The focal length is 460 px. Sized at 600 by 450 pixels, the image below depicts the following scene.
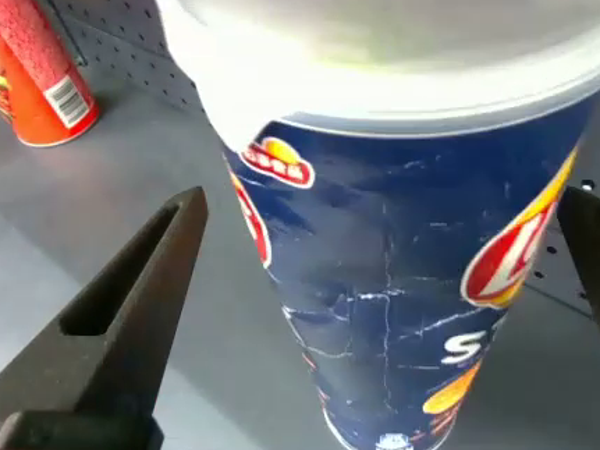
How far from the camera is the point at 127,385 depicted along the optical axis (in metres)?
0.083

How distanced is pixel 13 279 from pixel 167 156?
130mm

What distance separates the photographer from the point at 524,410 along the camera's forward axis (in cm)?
21.3

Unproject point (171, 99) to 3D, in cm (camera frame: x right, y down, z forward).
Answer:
(-10.7, -10.7, 40.1)

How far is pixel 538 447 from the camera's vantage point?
202mm

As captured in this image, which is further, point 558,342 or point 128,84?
point 128,84

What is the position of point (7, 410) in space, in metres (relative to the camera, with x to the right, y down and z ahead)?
(-0.041, 0.026, 0.069)

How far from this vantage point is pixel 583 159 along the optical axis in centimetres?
18.6

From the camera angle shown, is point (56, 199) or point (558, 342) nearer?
point (558, 342)

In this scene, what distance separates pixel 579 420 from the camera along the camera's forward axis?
207 millimetres

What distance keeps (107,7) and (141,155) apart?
0.125 metres

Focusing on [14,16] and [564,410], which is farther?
[14,16]

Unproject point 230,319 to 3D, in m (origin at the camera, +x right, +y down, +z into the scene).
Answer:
(-0.038, 0.054, 0.268)

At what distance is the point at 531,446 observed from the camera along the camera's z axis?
0.203 meters

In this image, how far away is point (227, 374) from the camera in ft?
0.810

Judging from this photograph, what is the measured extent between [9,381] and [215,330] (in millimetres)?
194

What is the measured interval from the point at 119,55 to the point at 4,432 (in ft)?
1.341

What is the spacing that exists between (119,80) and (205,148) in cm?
13.9

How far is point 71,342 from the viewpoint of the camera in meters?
0.079

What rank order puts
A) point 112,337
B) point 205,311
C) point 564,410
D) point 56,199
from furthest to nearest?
point 56,199, point 205,311, point 564,410, point 112,337

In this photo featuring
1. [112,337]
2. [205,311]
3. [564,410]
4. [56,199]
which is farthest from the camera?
[56,199]

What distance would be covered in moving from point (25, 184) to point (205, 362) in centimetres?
21.6

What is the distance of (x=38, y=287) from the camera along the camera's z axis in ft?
0.981
